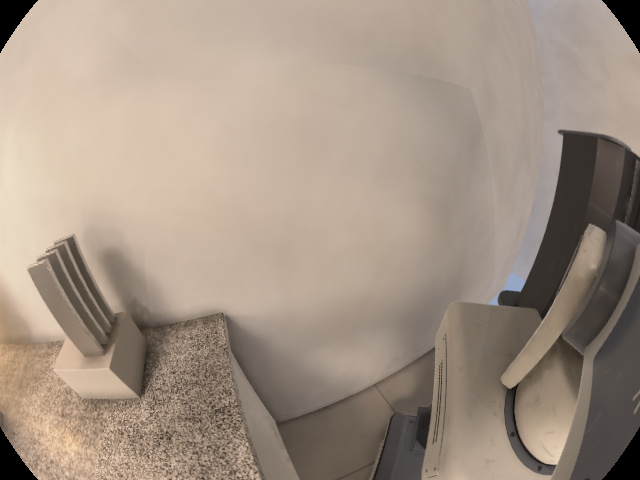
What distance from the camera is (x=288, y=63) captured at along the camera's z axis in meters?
0.319

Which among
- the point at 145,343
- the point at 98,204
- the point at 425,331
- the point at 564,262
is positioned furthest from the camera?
the point at 425,331

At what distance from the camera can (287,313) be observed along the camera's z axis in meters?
0.558

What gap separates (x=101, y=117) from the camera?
0.213m

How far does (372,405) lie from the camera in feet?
3.052

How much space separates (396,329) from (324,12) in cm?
105.4

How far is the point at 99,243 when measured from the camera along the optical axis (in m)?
0.292

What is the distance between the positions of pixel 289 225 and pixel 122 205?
0.346 m

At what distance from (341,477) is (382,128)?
131.8 centimetres

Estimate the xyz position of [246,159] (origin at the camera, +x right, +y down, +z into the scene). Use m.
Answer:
(-0.133, -0.145, 0.371)

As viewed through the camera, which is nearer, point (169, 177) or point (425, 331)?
point (169, 177)

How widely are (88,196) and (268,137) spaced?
0.377 m

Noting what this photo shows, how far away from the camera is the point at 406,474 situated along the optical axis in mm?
431

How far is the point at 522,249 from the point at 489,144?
1.793 meters

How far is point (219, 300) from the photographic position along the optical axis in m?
0.461

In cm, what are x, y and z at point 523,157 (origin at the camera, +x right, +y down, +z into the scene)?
(119.0, -48.2, 85.5)

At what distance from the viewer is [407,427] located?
613mm

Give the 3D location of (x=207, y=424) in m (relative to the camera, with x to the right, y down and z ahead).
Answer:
(-0.178, 0.292, 0.235)

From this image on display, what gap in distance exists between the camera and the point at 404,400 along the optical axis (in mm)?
928

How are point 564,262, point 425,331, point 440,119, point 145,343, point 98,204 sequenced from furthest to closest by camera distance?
1. point 425,331
2. point 440,119
3. point 145,343
4. point 98,204
5. point 564,262

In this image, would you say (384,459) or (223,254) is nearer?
(223,254)

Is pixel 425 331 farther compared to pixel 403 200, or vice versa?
pixel 425 331

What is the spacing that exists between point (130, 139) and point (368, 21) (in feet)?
1.781
